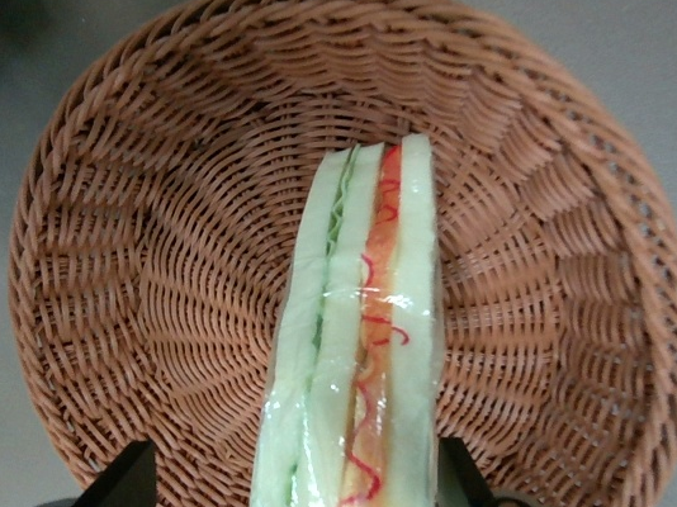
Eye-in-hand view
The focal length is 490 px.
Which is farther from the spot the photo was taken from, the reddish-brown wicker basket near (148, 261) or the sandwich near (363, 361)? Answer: reddish-brown wicker basket
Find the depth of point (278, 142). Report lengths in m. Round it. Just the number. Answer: 0.23
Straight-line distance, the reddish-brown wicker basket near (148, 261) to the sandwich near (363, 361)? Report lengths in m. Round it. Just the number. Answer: 0.16
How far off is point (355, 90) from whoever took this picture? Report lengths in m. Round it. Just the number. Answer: 0.21
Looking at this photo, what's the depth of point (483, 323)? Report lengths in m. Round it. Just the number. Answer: 0.22
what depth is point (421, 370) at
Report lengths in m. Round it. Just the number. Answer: 0.15
